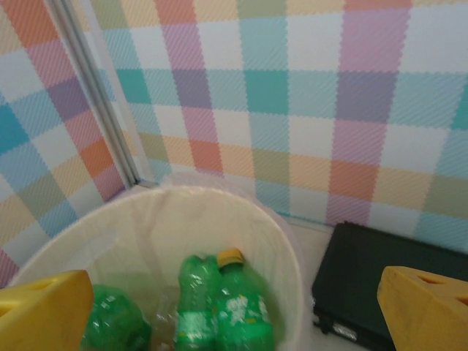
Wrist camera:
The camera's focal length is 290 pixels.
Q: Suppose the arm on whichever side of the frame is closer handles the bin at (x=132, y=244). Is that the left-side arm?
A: yes
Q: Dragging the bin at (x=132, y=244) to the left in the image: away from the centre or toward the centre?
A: away from the centre
